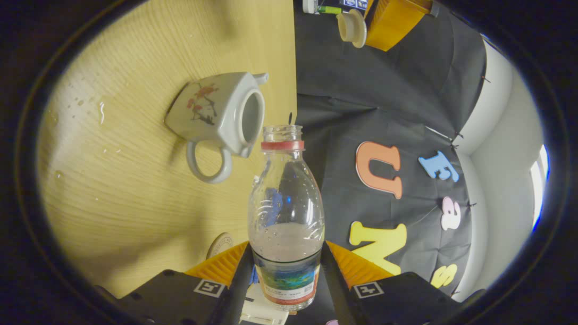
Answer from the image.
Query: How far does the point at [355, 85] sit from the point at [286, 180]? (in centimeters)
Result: ~104.6 centimeters.
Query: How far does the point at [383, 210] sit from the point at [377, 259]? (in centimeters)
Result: ~26.0 centimeters.
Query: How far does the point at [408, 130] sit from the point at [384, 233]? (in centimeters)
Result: ~86.1 centimeters.
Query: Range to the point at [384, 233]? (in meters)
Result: ~0.605 meters.
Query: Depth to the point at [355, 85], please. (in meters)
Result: ~0.889 meters.
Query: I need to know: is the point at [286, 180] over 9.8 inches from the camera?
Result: No.
